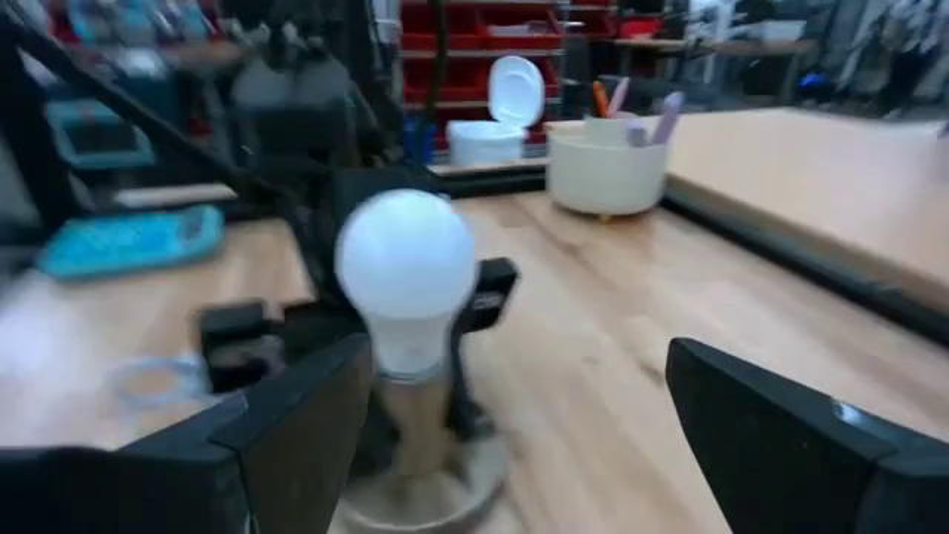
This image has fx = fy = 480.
* **the bulb located at (405, 275) left-right offset:** Left: 3.7cm
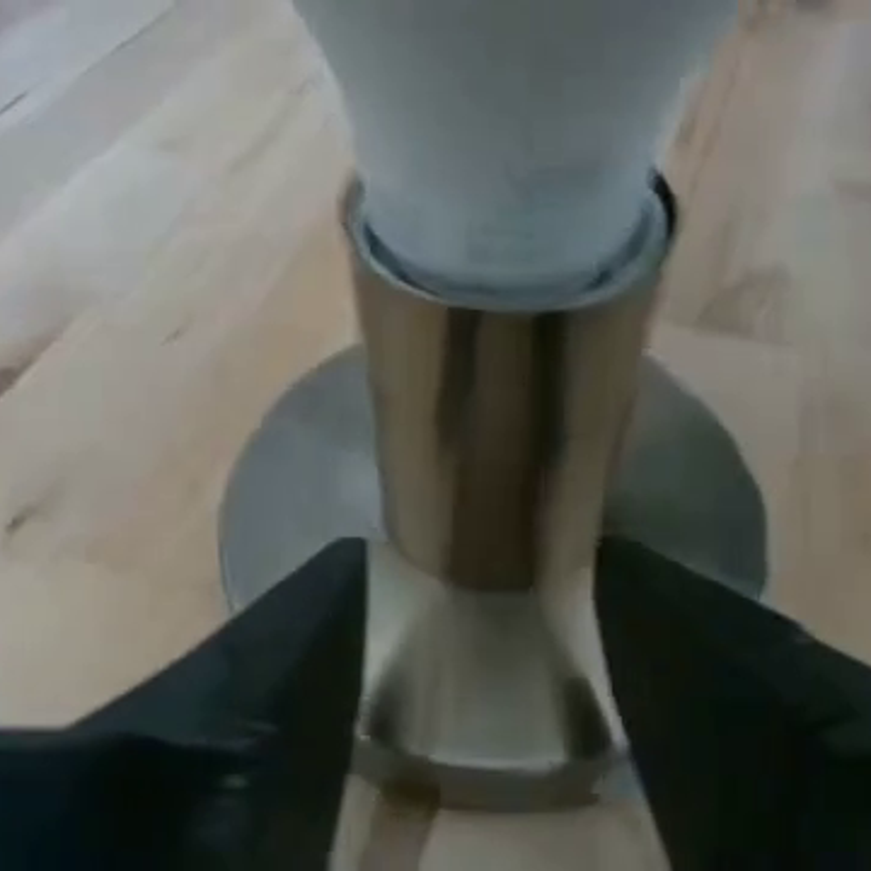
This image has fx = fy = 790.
* **the round metal base disc located at (702, 494) left-right offset:** Right: 4.4cm
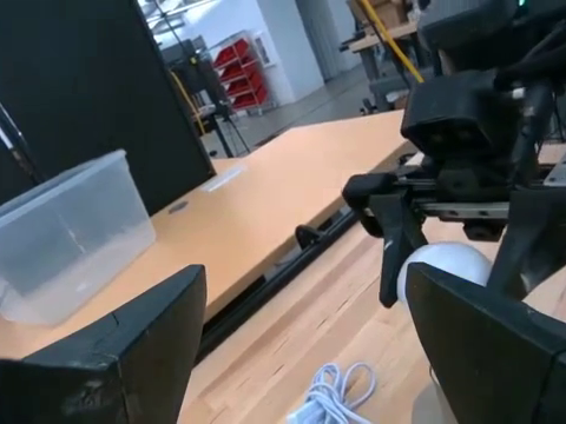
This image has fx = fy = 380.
* **the bulb located at (458, 262) left-right offset:** Right: 10.0cm
